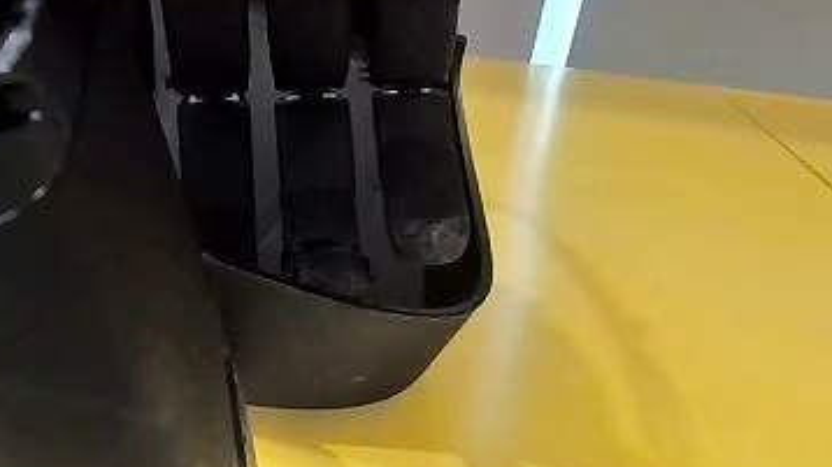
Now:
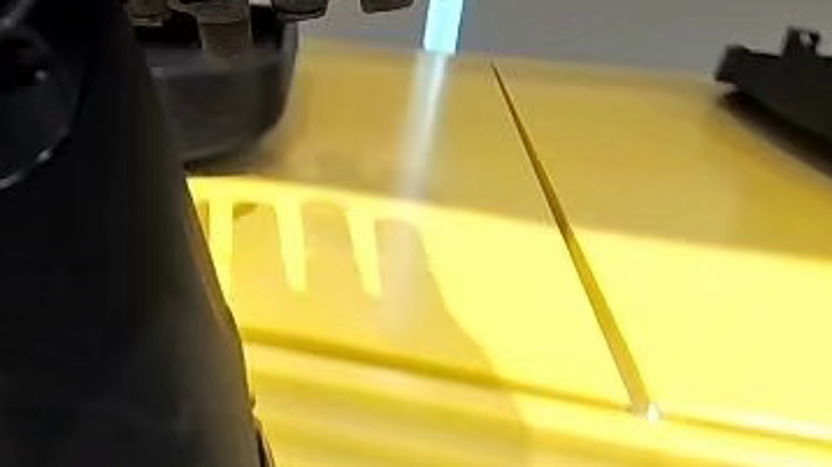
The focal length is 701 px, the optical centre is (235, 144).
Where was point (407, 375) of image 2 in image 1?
out of view
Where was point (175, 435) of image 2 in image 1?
on the gripper
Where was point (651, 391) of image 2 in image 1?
out of view
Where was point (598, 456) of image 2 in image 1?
out of view
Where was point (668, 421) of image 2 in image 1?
out of view
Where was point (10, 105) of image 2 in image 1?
on the gripper
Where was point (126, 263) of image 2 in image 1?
on the gripper
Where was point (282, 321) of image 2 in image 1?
out of view
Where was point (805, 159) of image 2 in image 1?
out of view
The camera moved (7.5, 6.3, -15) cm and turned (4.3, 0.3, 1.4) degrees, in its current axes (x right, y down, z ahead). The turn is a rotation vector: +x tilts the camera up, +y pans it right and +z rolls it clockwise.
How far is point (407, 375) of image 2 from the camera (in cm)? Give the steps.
In image 1: out of view, so can't triangulate
Estimated depth ≈ 17.3 cm
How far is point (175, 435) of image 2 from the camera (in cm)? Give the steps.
In image 1: it moves with the camera, so can't triangulate
Estimated depth ≈ 7.6 cm
